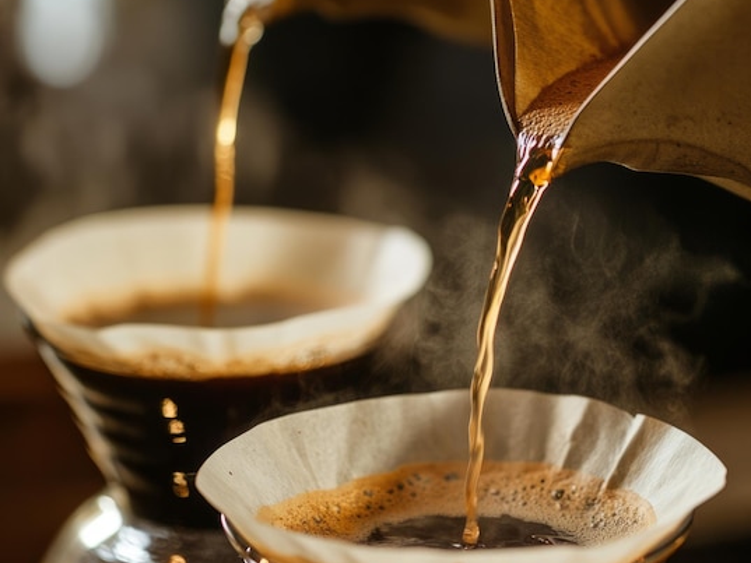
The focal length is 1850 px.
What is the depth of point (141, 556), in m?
0.564
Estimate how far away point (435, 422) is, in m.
0.492
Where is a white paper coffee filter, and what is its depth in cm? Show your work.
Pixel: (445, 439)
Opposite edges: (197, 485), (722, 481)
Span in the image = √((722 − 197)² + (485 − 481)²) = 525 px
Actual span ≈ 13.1 cm
Depth = focal length × actual span ÷ span in the image = 1850 × 13.1 ÷ 525 = 46.2 cm
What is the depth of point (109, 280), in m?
0.648
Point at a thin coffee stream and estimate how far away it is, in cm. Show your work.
Pixel: (495, 295)
Opposite edges: (462, 541), (532, 136)
Span in the image = √((532 − 462)² + (541 − 136)²) = 411 px
Actual span ≈ 10.1 cm
Depth = focal length × actual span ÷ span in the image = 1850 × 10.1 ÷ 411 = 45.5 cm
